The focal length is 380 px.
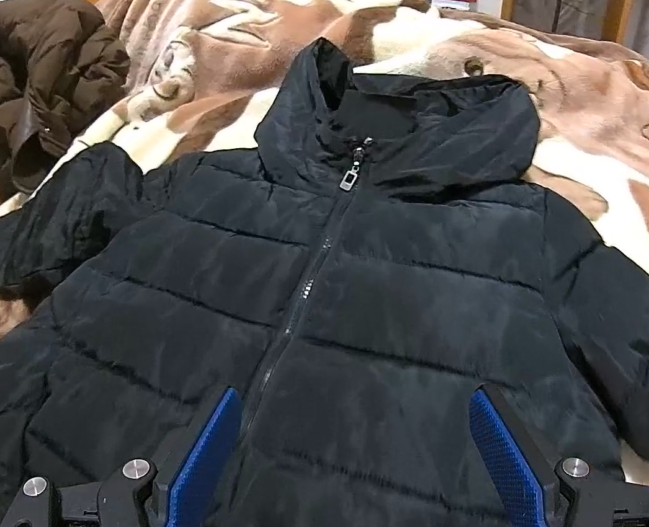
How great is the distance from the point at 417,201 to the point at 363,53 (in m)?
0.367

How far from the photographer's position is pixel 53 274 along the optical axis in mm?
301

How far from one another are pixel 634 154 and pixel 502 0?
2.384m

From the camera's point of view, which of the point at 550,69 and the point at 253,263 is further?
the point at 550,69

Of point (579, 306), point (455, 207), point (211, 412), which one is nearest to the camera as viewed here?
point (211, 412)

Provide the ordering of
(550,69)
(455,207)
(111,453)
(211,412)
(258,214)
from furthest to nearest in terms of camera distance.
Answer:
(550,69), (258,214), (455,207), (111,453), (211,412)

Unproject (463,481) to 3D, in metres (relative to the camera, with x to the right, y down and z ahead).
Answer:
(0.071, 0.113, 0.166)

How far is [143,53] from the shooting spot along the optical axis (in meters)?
0.658

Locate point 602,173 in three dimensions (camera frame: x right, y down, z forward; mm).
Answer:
(346, -122, 380)

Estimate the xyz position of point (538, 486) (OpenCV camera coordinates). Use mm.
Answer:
(44, 46, 60)

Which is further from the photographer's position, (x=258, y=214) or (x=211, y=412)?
(x=258, y=214)

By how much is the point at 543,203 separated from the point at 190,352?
30.6 cm

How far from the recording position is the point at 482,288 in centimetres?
25.4

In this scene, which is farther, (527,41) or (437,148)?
(527,41)

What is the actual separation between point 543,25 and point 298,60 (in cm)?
283.4

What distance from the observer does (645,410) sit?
16.2 centimetres

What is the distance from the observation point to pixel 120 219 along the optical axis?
0.322 meters

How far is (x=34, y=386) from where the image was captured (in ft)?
0.686

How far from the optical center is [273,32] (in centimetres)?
56.4

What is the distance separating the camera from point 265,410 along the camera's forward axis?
218 mm

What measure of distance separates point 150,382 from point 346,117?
0.309 metres

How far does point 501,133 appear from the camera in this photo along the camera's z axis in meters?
0.309

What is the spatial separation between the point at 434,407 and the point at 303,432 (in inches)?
3.00
